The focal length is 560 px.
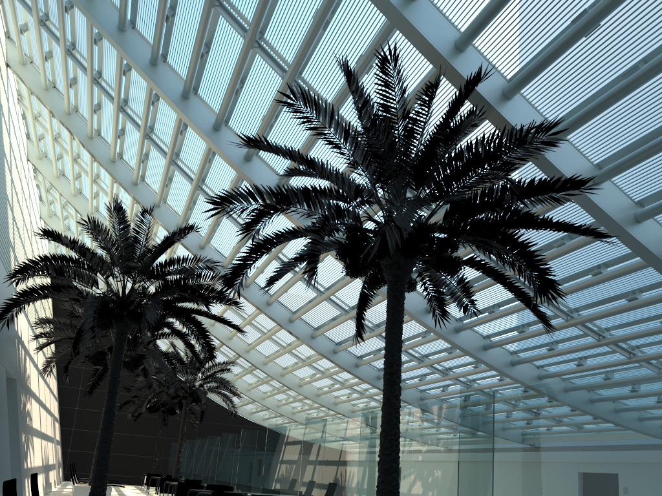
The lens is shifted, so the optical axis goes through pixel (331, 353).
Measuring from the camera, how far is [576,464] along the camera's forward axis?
229 inches

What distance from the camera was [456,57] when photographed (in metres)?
7.93

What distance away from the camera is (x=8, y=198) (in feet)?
50.0

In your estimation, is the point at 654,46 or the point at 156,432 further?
the point at 156,432

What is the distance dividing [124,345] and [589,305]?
9757 millimetres

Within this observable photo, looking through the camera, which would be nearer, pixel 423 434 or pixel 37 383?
pixel 423 434

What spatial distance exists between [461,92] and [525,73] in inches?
46.2

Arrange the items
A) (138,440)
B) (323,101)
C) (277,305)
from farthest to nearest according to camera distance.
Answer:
1. (138,440)
2. (277,305)
3. (323,101)

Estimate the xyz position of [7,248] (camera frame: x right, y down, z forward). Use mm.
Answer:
(-8135, -2613, 14170)

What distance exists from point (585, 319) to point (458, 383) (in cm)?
670

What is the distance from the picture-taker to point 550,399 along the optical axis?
6.28 meters

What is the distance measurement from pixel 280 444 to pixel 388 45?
410 inches

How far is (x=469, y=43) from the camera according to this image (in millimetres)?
7834

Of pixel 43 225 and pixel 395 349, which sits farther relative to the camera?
pixel 43 225

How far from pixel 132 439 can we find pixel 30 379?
1769cm

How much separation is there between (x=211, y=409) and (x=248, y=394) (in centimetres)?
666

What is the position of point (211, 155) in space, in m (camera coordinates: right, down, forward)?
(-3.06, -5.05, 14.44)

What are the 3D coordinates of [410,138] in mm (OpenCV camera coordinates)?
(1001, -2711, 7124)

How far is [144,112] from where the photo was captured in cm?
1440

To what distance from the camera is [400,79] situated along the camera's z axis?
6850 millimetres

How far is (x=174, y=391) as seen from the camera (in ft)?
74.3

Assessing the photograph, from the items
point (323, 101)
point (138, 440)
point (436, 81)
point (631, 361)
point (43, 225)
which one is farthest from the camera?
point (138, 440)

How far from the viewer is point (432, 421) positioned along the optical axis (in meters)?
8.43
